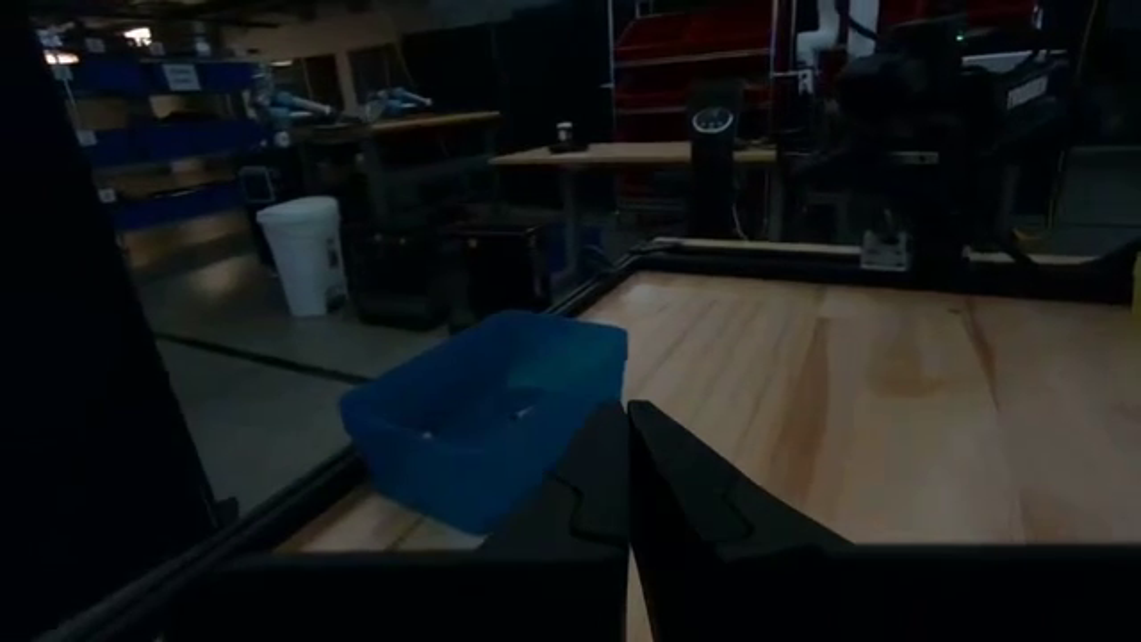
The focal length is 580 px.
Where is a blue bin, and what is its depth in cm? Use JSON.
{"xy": [466, 421], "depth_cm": 44.3}
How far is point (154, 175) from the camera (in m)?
3.711
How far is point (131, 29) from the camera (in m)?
3.715
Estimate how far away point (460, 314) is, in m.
2.836
